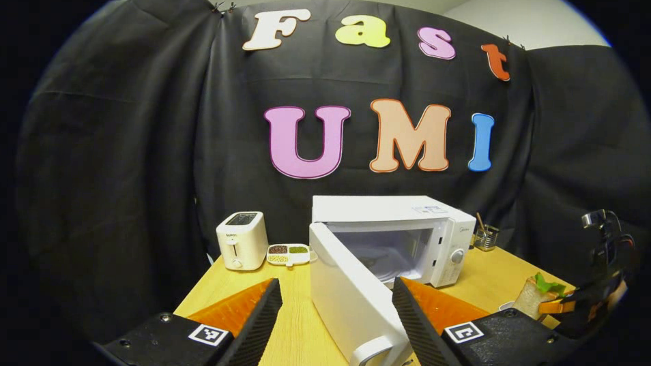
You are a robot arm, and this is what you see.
(1) Please tell me the depth of the spot at pixel [299, 58] as seen from the camera. (in inches) Round it. Leave out the unit.
Solution: 29
(2) Need to know the nearer one: the spot at pixel [364, 320] or the spot at pixel [228, 60].
Solution: spot at pixel [364, 320]
(3) depth of the spot at pixel [424, 276]
(in inches) Round it. Leave out the unit.
Solution: 20
